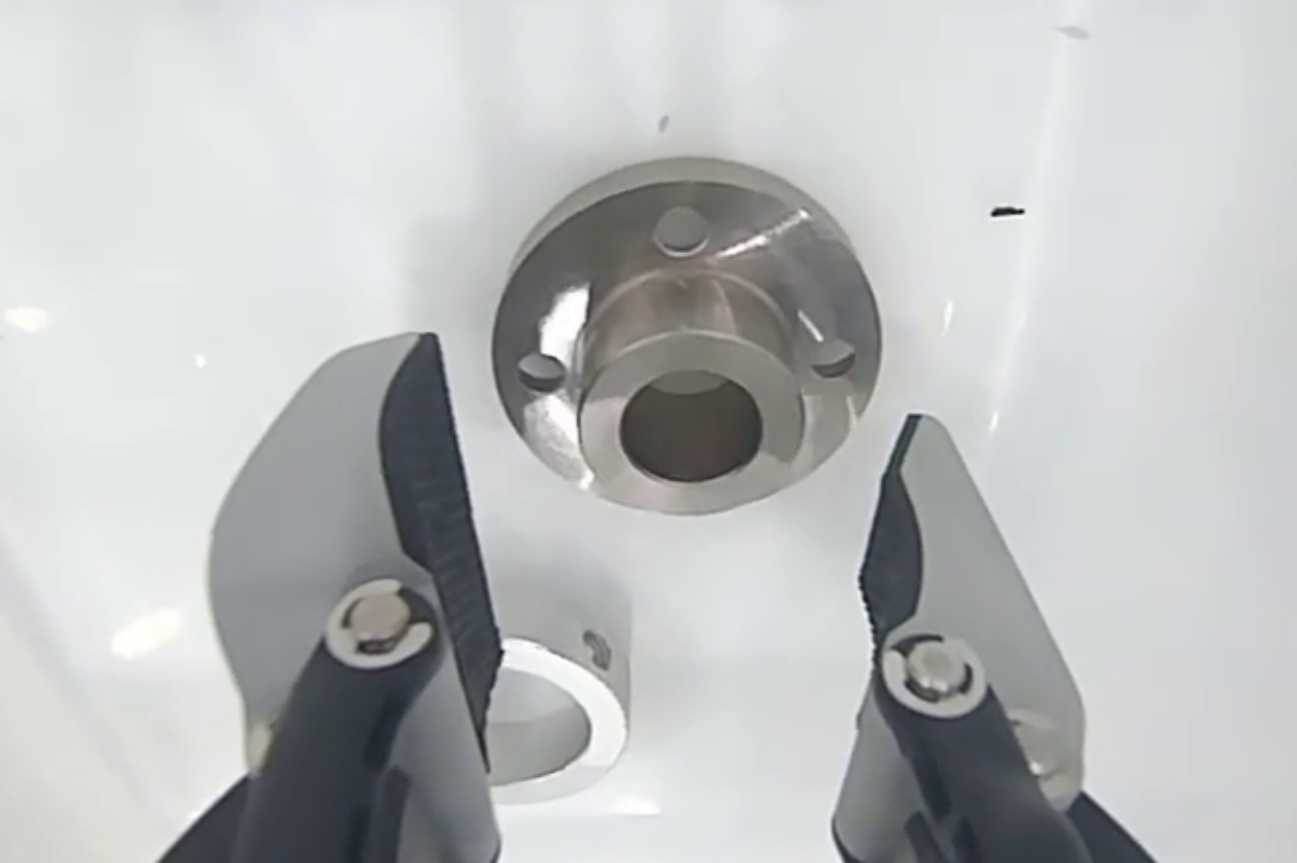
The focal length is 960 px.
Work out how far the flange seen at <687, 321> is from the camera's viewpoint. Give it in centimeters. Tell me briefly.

The flange seen at <687, 321> appears at a camera distance of 11.8 cm.

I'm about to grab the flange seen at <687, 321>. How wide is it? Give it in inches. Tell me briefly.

Edge to edge, the flange seen at <687, 321> spans 2.0 in.

